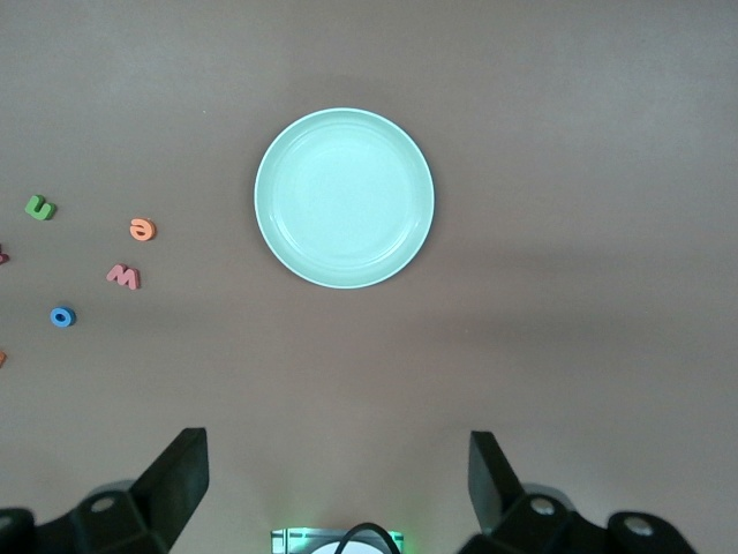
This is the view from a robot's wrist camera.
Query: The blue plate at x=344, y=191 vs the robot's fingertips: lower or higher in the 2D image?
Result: Higher
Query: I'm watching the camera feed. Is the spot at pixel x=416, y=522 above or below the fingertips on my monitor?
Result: Below
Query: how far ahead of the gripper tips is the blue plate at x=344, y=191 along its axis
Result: About 0.363 m
